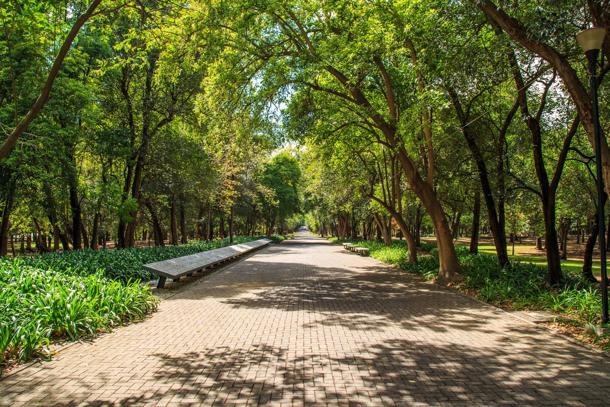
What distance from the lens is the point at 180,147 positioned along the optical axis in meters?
16.1

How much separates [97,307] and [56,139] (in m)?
8.18

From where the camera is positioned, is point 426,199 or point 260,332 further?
point 426,199

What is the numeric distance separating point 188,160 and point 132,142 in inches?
95.5

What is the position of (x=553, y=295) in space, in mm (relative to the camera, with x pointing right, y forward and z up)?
(5338, 7789, -1970)

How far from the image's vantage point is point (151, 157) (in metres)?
16.0

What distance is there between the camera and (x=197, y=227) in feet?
119

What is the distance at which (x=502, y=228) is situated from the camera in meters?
11.5

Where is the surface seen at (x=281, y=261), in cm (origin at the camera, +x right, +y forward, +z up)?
(-119, 1802, -290)

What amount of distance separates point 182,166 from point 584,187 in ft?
53.2

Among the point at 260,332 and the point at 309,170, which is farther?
the point at 309,170

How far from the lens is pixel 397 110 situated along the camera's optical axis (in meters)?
13.3

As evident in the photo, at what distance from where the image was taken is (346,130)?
1341 cm

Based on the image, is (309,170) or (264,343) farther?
(309,170)

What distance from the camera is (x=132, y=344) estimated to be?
199 inches

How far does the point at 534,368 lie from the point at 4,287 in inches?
302

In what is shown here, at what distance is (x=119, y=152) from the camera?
46.1ft

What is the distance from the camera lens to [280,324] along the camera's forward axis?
20.2 ft

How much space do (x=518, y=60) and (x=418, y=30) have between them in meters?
2.94

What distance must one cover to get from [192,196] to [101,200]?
550 cm

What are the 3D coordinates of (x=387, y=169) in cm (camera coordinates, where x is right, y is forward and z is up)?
(450, 1972, 183)

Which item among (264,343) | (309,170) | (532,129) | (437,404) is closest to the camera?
(437,404)

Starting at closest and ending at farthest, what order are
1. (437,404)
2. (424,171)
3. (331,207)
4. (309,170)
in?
(437,404) < (424,171) < (309,170) < (331,207)
